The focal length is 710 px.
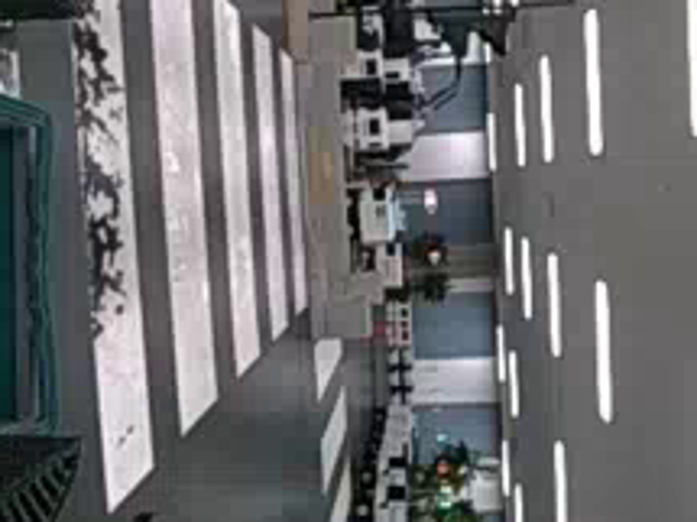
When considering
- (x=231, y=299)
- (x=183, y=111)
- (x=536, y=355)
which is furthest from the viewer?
(x=536, y=355)

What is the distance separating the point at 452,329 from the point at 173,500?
11339 millimetres

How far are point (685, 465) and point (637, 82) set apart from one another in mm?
2632

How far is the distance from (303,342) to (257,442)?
179.2cm

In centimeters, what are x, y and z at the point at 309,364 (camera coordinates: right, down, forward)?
(-35.2, 93.7, 645.4)

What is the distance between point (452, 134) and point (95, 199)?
38.327ft

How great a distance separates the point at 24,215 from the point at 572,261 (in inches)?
296.51

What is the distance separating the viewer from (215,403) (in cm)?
370.3

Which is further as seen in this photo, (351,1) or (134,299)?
(351,1)

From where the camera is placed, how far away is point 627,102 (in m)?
5.275

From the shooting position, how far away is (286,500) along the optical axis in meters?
5.323

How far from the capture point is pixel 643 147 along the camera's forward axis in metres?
4.933

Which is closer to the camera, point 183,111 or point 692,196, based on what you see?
point 183,111

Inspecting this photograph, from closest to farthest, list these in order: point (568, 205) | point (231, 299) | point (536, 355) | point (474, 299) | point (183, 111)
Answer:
point (183, 111) < point (231, 299) < point (568, 205) < point (536, 355) < point (474, 299)

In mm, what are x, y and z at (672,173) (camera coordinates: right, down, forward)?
(2041, -555, 4393)

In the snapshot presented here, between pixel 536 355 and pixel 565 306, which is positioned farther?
pixel 536 355

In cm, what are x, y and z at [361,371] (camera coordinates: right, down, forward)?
(19.8, 165.6, 1073.7)

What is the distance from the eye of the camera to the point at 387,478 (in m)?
9.746

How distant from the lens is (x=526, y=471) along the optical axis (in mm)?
11033

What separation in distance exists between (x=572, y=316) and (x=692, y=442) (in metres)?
3.360

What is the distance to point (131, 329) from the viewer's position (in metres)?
2.702

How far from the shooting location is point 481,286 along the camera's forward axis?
13796mm

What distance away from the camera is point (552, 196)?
8.352 metres
